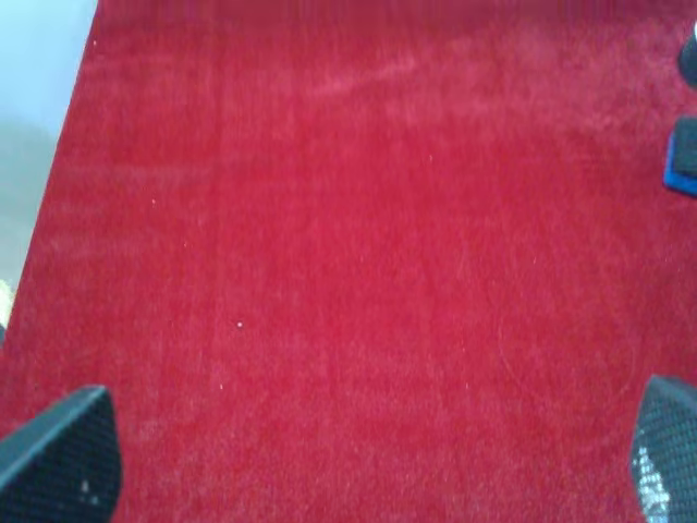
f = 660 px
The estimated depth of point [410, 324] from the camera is 399 millimetres.
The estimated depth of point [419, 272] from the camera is 420 millimetres.
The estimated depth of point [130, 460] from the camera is 351 millimetres.
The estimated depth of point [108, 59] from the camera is 525 millimetres.
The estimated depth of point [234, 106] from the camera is 499 millimetres.
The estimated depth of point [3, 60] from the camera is 635 millimetres.
